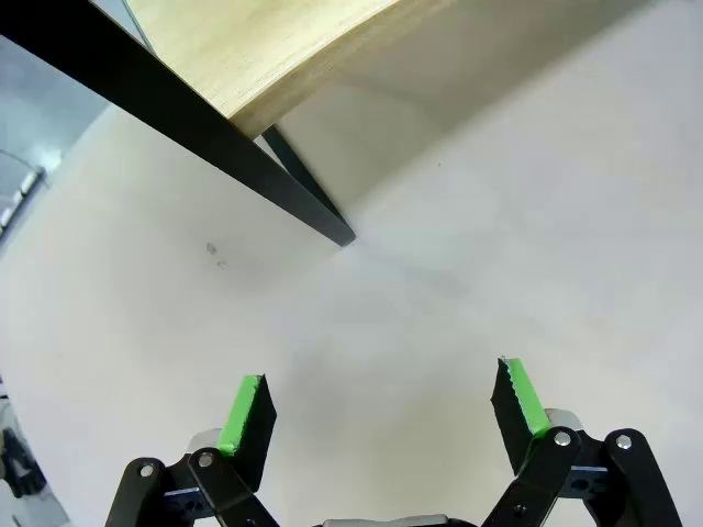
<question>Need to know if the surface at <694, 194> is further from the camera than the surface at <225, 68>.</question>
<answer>yes</answer>
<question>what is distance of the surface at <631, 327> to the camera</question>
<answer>20.9 cm</answer>
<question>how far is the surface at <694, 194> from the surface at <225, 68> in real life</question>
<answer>29.9 cm</answer>
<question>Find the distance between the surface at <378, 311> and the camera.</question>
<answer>23.8 cm</answer>
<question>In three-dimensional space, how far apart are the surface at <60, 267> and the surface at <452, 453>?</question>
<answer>34.5 cm</answer>
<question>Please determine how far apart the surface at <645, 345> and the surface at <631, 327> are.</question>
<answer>1.7 cm</answer>
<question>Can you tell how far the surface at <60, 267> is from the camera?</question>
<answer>28.6 cm</answer>
